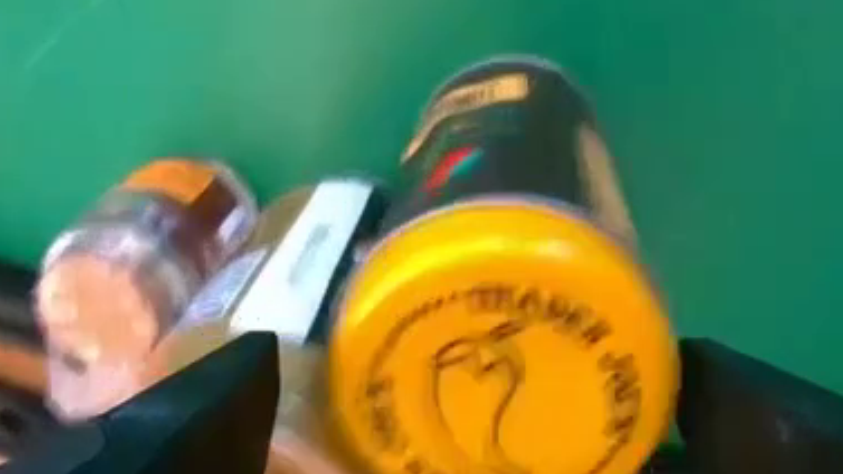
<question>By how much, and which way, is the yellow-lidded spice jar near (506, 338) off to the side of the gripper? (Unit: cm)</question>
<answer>0.5 to the right</answer>
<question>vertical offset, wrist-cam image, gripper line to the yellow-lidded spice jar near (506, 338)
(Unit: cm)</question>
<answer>1.1 up</answer>
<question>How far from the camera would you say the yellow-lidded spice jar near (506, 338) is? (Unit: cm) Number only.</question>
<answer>9.6</answer>
